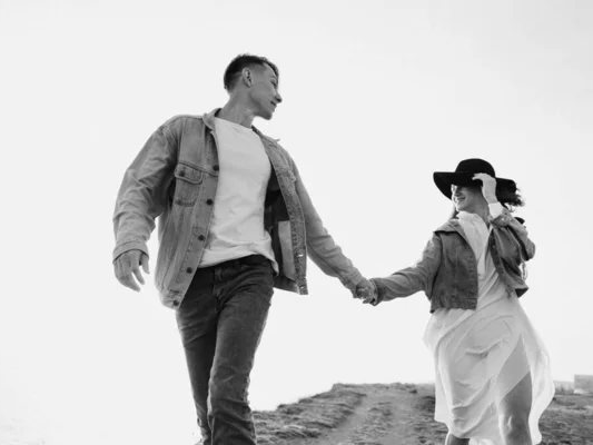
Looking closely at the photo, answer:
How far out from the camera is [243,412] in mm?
2435

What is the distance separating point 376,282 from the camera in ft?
14.4

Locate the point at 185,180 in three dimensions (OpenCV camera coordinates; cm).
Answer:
(-62, -23, 304)

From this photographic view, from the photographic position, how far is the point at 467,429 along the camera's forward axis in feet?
12.9

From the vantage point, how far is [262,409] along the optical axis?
31.3ft

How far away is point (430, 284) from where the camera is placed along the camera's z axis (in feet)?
14.8

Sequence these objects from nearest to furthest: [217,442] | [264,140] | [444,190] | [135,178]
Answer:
[217,442] < [135,178] < [264,140] < [444,190]

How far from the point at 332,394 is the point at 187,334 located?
11992mm

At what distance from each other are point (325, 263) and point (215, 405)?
1.67 meters

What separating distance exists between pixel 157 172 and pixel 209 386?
121 cm

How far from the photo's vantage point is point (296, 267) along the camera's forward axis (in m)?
3.25

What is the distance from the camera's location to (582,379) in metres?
32.8

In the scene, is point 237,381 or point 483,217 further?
point 483,217

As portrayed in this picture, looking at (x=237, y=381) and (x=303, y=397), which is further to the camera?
(x=303, y=397)

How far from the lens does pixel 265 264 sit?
2.92 m

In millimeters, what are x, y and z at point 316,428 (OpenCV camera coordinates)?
(283, 2937, 7848)

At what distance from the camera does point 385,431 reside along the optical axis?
866cm

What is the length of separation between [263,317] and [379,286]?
180 centimetres

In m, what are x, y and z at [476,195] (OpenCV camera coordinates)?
(1.54, -0.23, 4.74)

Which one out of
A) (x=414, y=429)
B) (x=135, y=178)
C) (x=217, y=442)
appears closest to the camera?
(x=217, y=442)

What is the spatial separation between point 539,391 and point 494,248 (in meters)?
1.15

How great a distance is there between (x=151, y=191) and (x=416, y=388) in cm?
1787

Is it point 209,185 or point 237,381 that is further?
point 209,185
